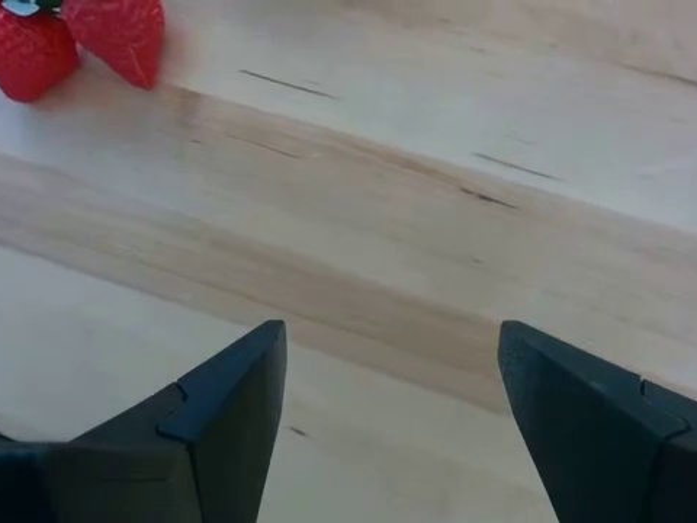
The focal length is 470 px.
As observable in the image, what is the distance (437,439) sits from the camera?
0.470 feet

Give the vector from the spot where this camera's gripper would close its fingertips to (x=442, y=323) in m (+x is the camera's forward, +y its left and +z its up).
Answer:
(0.038, -0.016, 0.000)

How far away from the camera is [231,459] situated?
0.224 feet

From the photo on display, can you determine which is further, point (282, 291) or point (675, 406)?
point (282, 291)

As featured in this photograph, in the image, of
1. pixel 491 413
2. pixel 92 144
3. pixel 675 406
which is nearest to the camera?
pixel 675 406

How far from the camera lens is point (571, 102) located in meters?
0.146

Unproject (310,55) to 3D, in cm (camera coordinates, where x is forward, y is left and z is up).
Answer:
(16.5, 1.3, 7.2)

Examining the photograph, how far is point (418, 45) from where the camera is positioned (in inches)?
6.20

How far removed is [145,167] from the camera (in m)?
0.172

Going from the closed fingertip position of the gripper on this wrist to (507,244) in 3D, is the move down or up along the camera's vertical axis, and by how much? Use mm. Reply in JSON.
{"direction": "up", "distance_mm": 24}

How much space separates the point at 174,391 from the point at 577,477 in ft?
0.219

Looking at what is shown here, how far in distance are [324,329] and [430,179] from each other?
5.9 centimetres

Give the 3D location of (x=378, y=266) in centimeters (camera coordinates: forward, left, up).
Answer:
(15.2, -1.0, -0.2)

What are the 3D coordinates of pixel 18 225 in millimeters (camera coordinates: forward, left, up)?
(180, 125, 13)

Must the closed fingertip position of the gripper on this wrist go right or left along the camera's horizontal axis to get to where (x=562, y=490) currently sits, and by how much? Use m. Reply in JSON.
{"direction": "right", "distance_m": 0.024}

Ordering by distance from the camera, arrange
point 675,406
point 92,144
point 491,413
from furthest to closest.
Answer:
point 92,144
point 491,413
point 675,406

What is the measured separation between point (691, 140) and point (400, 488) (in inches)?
5.43

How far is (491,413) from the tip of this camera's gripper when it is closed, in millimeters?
52

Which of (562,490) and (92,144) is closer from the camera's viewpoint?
(562,490)

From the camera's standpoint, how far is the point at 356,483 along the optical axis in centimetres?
14.7

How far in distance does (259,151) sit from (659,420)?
13.9 centimetres

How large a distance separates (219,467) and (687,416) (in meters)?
0.064

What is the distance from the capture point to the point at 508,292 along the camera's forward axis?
0.144 metres

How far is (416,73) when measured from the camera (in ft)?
0.514

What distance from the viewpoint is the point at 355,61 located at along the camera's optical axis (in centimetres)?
16.1

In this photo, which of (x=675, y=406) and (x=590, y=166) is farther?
(x=590, y=166)
